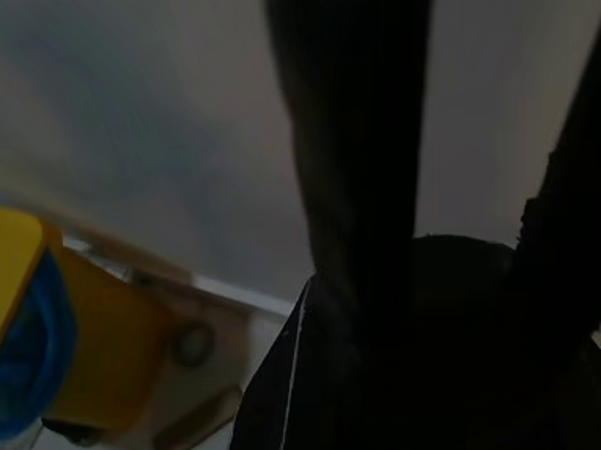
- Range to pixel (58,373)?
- Its depth is about 75.5 cm.
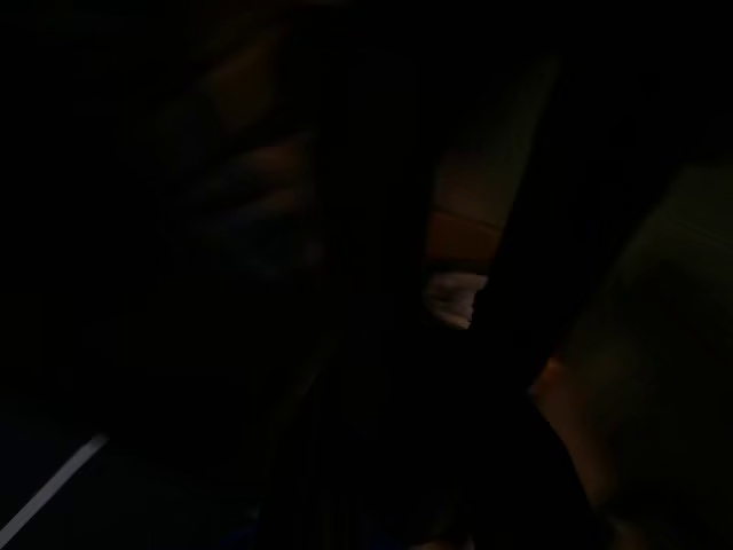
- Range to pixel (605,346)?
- Its depth is about 83.9 cm.
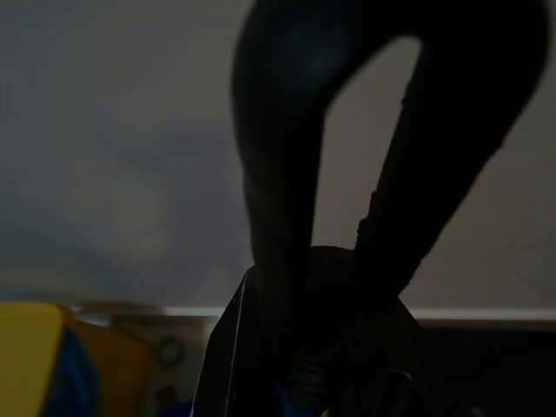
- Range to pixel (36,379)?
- Its depth is about 49.0 cm.
